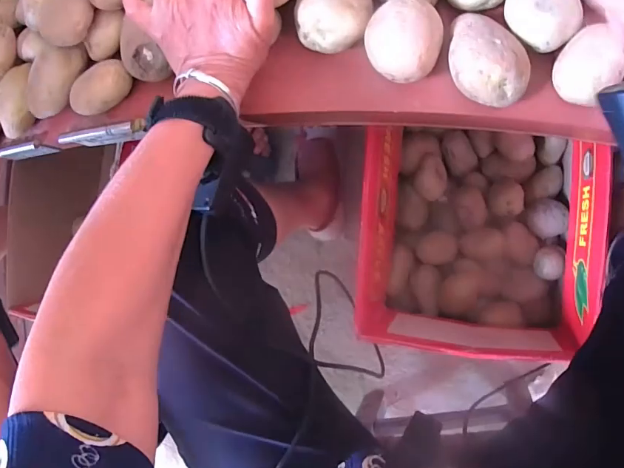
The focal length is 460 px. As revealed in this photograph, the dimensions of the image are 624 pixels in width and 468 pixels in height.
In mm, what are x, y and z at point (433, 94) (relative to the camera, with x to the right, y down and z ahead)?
(83, -101, 306)

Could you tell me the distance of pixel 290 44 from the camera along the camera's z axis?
331mm

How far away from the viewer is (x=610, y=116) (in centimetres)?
22.2

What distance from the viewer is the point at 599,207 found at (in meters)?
0.428

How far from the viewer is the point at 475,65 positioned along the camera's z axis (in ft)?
0.854

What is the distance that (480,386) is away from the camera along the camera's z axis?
67.9 centimetres

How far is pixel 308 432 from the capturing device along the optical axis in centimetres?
36.7

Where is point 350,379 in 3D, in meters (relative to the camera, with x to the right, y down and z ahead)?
(0.063, 0.247, 0.745)

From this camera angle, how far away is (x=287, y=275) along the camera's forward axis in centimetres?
77.0

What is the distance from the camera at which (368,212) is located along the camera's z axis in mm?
495

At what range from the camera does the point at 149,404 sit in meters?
0.206

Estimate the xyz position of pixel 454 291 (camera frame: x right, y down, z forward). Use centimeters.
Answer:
(19.5, 7.7, 59.9)
